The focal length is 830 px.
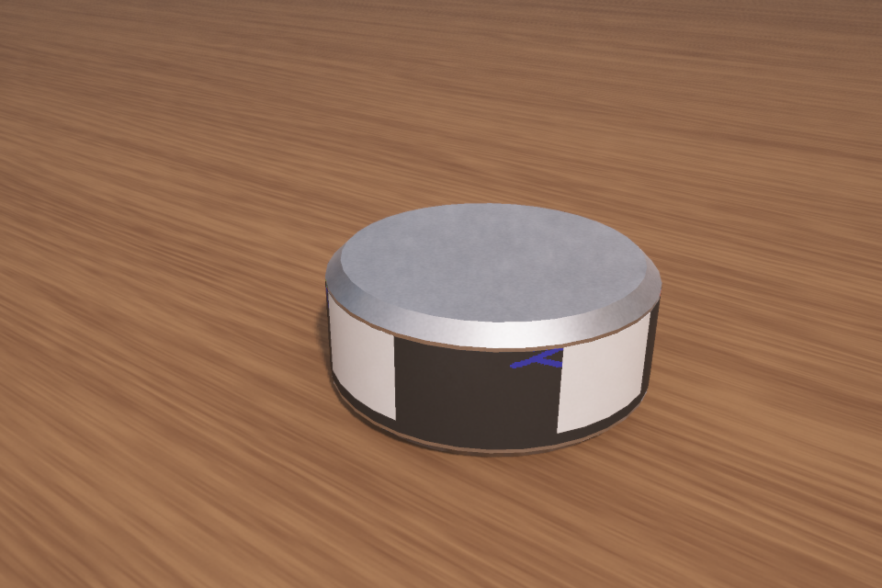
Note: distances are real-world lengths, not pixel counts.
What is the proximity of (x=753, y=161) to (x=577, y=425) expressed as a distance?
0.27 m

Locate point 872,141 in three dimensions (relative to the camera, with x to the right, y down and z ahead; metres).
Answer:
(0.233, -0.083, 0.447)

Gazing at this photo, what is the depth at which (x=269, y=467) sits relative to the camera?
0.615 feet

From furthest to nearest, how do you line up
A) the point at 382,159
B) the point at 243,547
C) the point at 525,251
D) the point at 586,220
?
the point at 382,159 > the point at 586,220 > the point at 525,251 > the point at 243,547

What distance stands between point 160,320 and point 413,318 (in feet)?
0.35

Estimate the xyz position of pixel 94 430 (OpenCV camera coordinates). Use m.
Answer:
(-0.084, 0.033, 0.200)

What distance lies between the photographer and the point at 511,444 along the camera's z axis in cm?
18.5

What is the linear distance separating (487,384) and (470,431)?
1.3 cm

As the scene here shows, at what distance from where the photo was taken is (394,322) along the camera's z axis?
0.595 feet

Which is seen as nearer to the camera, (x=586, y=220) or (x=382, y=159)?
(x=586, y=220)

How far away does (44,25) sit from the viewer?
841 millimetres

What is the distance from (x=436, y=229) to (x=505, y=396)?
6.3 cm

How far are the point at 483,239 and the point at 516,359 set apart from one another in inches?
2.06

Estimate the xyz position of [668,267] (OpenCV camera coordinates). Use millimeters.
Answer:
(80, -9, 291)

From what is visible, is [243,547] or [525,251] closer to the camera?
[243,547]

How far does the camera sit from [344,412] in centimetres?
20.7

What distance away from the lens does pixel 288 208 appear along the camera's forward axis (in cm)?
34.5

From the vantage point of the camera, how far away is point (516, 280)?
0.20 metres

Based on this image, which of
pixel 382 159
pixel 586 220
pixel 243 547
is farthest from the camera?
pixel 382 159

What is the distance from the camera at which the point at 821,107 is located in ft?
1.70

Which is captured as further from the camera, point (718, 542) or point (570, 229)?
point (570, 229)

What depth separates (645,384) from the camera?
205 millimetres
